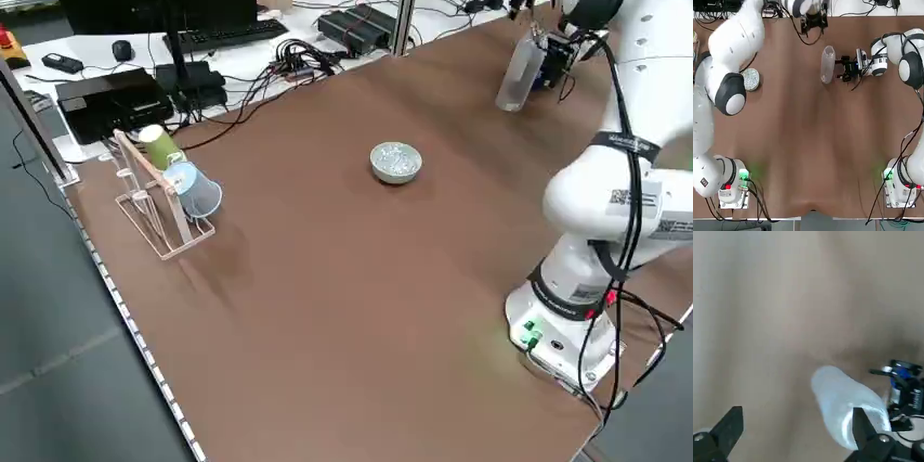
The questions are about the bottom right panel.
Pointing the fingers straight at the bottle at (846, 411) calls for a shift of 5.7 centimetres to the right and 4.3 centimetres down.
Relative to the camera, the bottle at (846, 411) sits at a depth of 24.7 centimetres.
